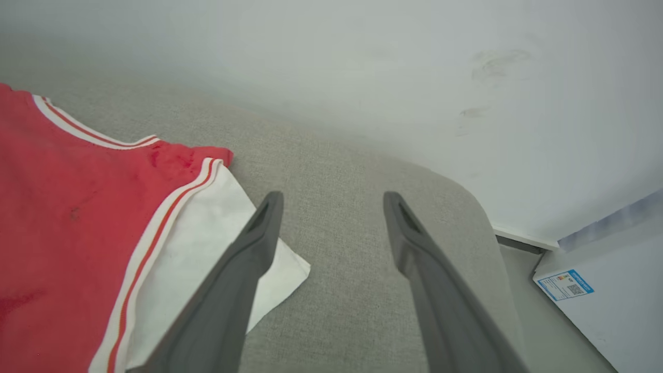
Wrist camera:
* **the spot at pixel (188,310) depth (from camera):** 5.8 centimeters.
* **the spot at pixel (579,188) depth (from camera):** 57.6 centimeters.
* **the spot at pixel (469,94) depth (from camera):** 45.4 centimeters.
